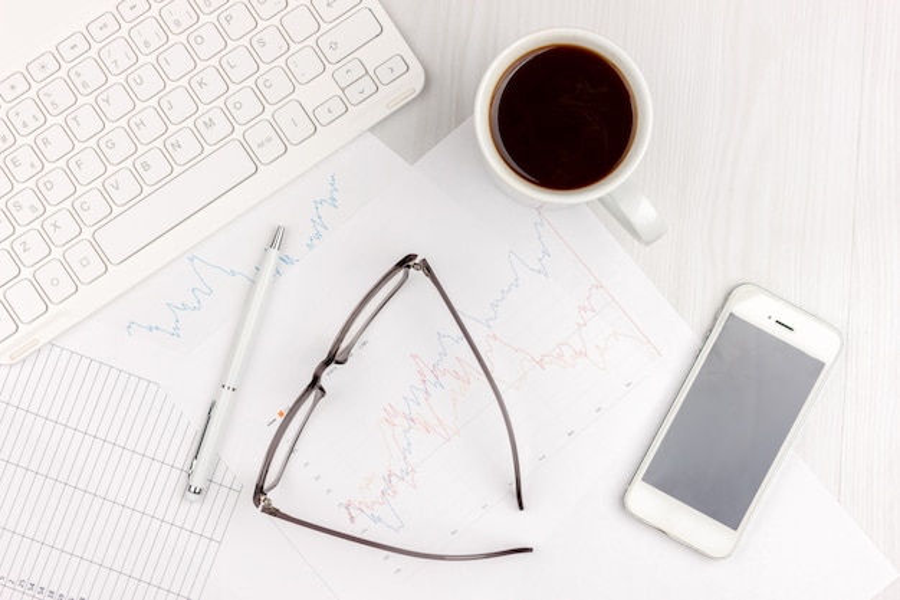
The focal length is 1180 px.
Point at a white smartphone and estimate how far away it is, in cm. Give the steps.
Position in the image: (732, 419)
Endpoints: (672, 534), (792, 307)
Apparent size = √((792 − 672)² + (534 − 307)²) = 257 px
True size ≈ 12.6 cm
Distance = focal length × true size / apparent size = 1180 × 12.6 / 257 = 57.9 cm
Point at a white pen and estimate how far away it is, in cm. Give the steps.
Position in the image: (233, 373)
Endpoints: (190, 497), (279, 226)
Apparent size = √((279 − 190)² + (497 − 226)²) = 285 px
True size ≈ 13.6 cm
Distance = focal length × true size / apparent size = 1180 × 13.6 / 285 = 56.3 cm
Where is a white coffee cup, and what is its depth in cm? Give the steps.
Position in the image: (608, 183)
Endpoints: (508, 48), (651, 241)
Apparent size = √((651 − 508)² + (241 − 48)²) = 240 px
True size ≈ 10.6 cm
Distance = focal length × true size / apparent size = 1180 × 10.6 / 240 = 52.1 cm
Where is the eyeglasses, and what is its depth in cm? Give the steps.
Position in the image: (317, 396)
Endpoints: (328, 534), (420, 258)
Apparent size = √((420 − 328)² + (534 − 258)²) = 291 px
True size ≈ 14.1 cm
Distance = focal length × true size / apparent size = 1180 × 14.1 / 291 = 57.2 cm
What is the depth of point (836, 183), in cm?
58.2
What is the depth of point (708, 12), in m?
0.58
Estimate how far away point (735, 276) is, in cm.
58.1
